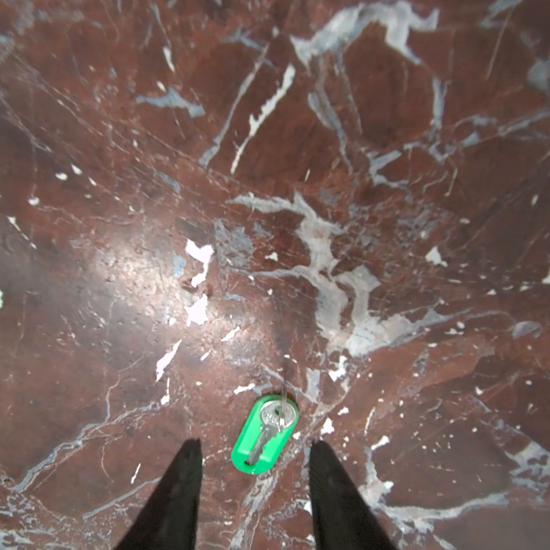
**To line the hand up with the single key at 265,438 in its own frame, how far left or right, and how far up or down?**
Right: 8 mm / down: 45 mm.

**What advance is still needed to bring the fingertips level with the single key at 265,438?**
40 mm.

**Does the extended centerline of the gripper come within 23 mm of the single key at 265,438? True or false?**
False.

